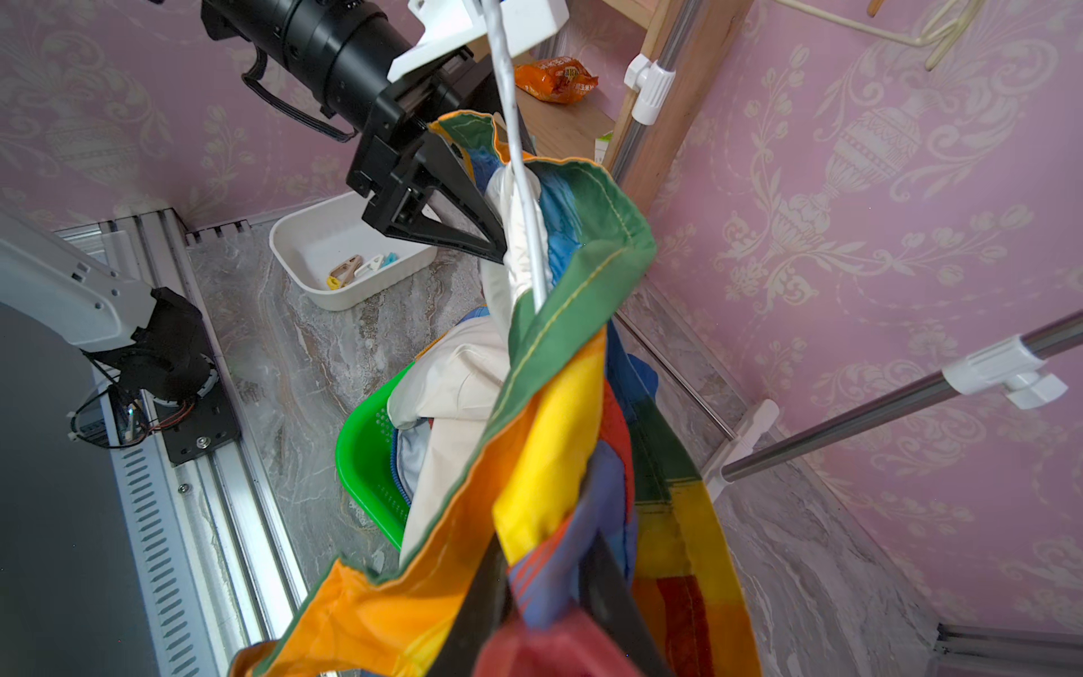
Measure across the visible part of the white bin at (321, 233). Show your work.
Physical span ≈ 17.5 cm
Edge pixels: (328, 200), (377, 292)
Span in pixels = √((377 − 328)² + (292 − 200)²) = 104 px
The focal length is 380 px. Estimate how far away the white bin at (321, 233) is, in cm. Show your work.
Depth = focal length × physical span ÷ span in pixels = 380 × 17.5 ÷ 104 = 63.9 cm
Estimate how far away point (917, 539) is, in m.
0.60
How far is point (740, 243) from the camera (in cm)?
65.4
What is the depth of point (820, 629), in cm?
55.1
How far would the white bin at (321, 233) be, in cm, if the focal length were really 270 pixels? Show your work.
Depth = focal length × physical span ÷ span in pixels = 270 × 17.5 ÷ 104 = 45.4 cm
